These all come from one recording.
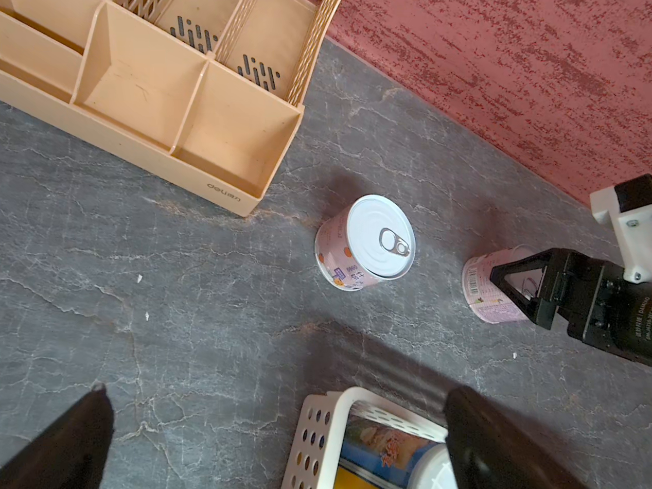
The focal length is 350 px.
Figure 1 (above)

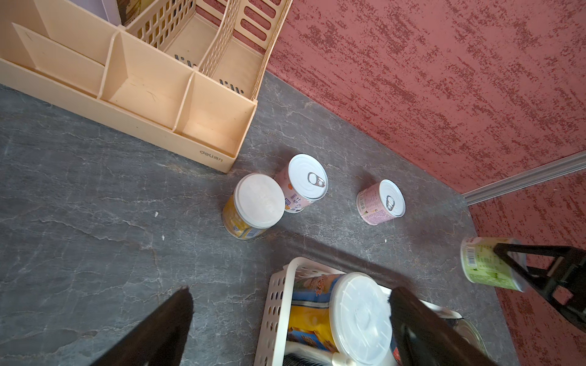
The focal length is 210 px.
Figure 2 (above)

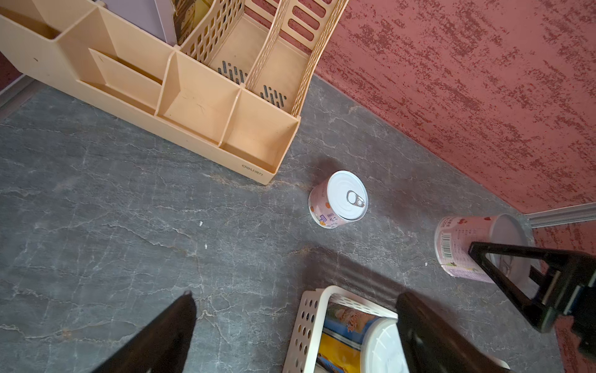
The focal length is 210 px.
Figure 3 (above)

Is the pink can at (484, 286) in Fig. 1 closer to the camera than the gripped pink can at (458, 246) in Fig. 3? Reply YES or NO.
NO

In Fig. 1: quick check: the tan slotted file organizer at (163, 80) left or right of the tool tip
left

